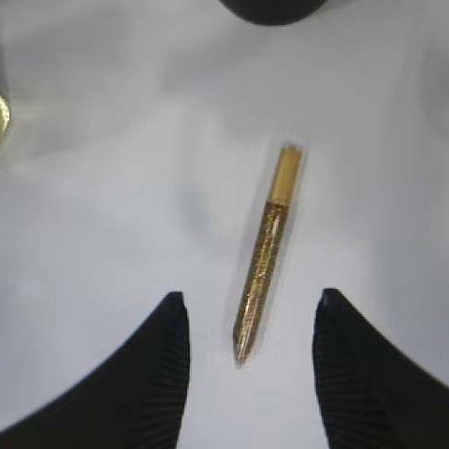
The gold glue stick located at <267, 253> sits 10 inches from the camera.
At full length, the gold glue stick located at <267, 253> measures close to 5 inches.
